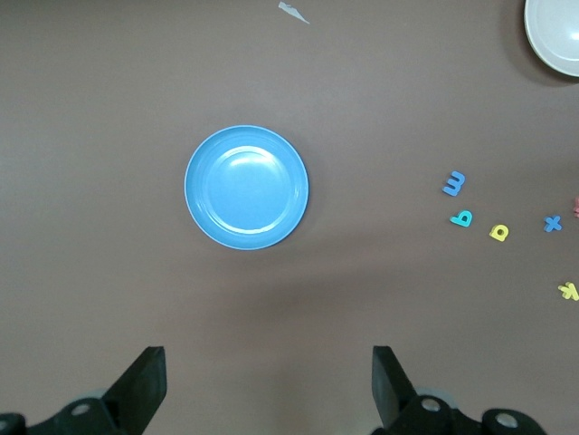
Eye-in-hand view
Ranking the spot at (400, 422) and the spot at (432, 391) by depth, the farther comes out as the spot at (432, 391).
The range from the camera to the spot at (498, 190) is 56.8 centimetres.
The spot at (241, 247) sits 57.2 centimetres from the camera.
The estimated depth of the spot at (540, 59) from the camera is 53.3 centimetres.
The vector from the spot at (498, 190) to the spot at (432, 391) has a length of 36.6 centimetres.
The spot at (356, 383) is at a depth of 62.6 centimetres.
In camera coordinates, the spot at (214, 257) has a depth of 59.8 centimetres.
